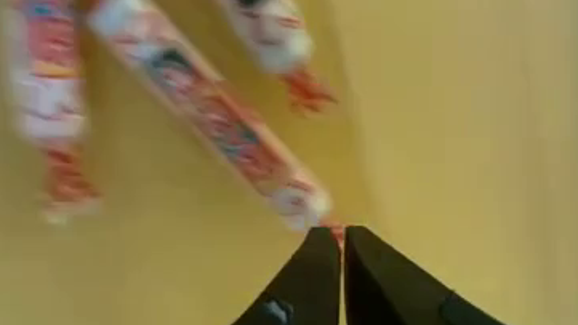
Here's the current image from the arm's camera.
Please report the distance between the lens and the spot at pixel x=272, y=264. 13 cm
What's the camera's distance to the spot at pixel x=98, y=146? 12 cm
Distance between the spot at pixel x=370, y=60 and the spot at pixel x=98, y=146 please 7 cm
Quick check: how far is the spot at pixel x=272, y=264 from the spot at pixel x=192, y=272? 2 cm
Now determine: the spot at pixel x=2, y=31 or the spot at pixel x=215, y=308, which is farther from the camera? the spot at pixel x=215, y=308
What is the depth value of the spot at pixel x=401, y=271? 8 cm
